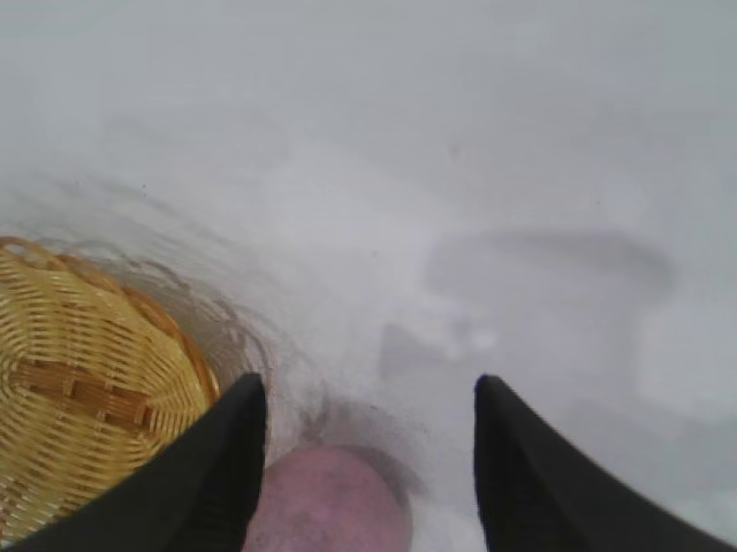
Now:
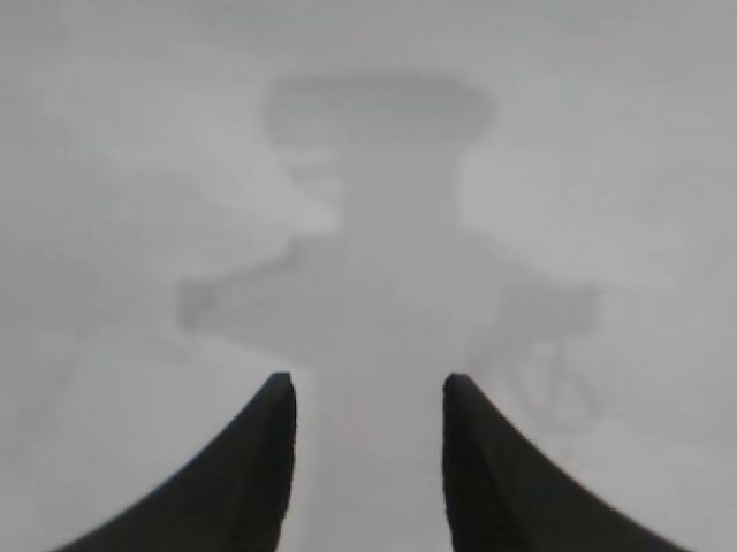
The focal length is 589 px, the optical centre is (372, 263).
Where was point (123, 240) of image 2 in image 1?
[505, 299]
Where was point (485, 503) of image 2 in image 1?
on the gripper
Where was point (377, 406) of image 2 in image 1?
out of view
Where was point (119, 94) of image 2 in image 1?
[536, 157]
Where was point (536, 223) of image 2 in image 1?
out of view
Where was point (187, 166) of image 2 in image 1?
[591, 235]
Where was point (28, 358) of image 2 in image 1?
[377, 398]
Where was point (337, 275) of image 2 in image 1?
out of view
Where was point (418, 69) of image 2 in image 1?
out of view
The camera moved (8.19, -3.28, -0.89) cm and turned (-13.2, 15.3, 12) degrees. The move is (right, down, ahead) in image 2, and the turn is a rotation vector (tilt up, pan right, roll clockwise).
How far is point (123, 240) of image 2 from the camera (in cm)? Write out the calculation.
Same point in image 1: (505, 299)
Lens distortion: small
Corrected for the turn = (505, 299) rotated by (13.2, -15.3, -12) degrees = (337, 151)
Parallax in x = 337 - 123 = 214 px
Pixels from centre = 337 - 372 = -35 px
Depth = (focal length · move right - pixels from centre · move ahead) / parallax = (589 · 8.19 - (-35) · (-0.89)) / 214 = (4823.91 - 31.15) / 214 = 4792.76 / 214 = 22.4 cm
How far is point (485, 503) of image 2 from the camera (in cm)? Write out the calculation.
Same point in image 1: it moves with the camera, so can't triangulate
Estimated depth ≈ 8.8 cm
